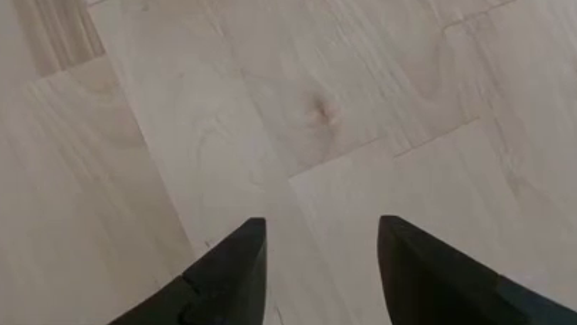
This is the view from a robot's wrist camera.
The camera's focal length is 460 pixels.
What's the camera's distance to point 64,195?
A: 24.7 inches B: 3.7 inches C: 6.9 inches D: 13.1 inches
C
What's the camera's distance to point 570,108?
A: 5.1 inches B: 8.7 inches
B
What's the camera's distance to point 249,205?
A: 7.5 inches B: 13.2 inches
A
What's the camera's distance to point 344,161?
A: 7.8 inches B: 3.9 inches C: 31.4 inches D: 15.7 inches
A
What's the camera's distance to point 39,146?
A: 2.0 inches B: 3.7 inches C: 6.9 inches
C
